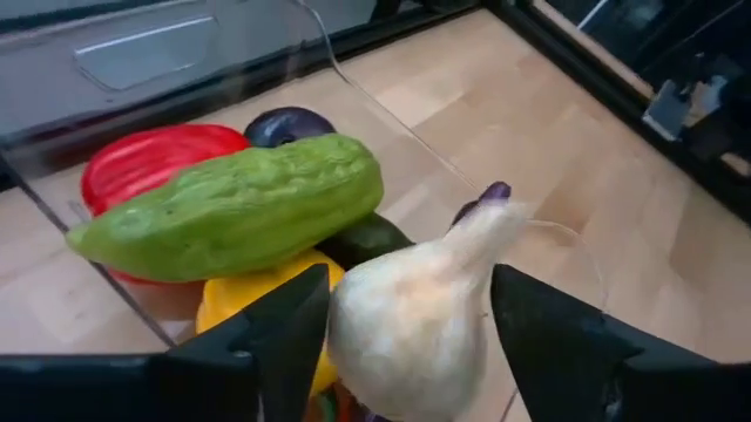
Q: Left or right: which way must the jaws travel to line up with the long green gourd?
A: left
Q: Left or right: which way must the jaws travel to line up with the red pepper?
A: left
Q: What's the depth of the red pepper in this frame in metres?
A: roughly 0.173 meters
